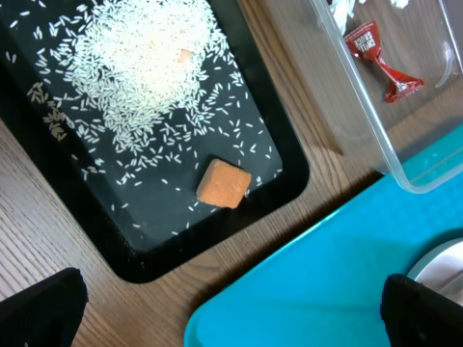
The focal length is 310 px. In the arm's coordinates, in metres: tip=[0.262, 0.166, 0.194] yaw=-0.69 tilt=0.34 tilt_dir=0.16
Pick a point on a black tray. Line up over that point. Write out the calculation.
Black tray: pixel (149, 235)
Where the gripper would land: (183, 168)
Offset right in the image ≈ -0.034 m
Offset up in the image ≈ -0.063 m
Image right, in the arm's axes = (cos(yaw), sin(yaw)) = (cos(-0.69), sin(-0.69)) = (0.771, -0.637)
Image up, in the arm's axes = (-sin(yaw), cos(yaw)) = (0.637, 0.771)
Move = offset right · image right + offset up · image up = -0.034 · (0.771, -0.637) + (-0.063) · (0.637, 0.771) = (-0.066, -0.027) m
Goal = tip + move = (0.262, 0.166) + (-0.066, -0.027) = (0.196, 0.139) m
Length of the move = √((-0.066)² + (-0.027)²) = 0.071 m
Lined up before the move (within 0.02 m)? 0.071 ≥ 0.02, so no
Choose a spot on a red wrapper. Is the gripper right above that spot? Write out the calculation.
Red wrapper: pixel (363, 40)
Where the gripper would land: (183, 168)
Offset right in the image ≈ 0.159 m
Offset up in the image ≈ 0.115 m
Image right, in the arm's axes = (cos(yaw), sin(yaw)) = (cos(-0.69), sin(-0.69)) = (0.771, -0.637)
Image up, in the arm's axes = (-sin(yaw), cos(yaw)) = (0.637, 0.771)
Move = offset right · image right + offset up · image up = 0.159 · (0.771, -0.637) + 0.115 · (0.637, 0.771) = (0.196, -0.013) m
Goal = tip + move = (0.262, 0.166) + (0.196, -0.013) = (0.458, 0.153) m
Length of the move = √(0.196² + (-0.013)²) = 0.196 m
Lined up (within 0.02 m)? 0.196 ≥ 0.02, so no
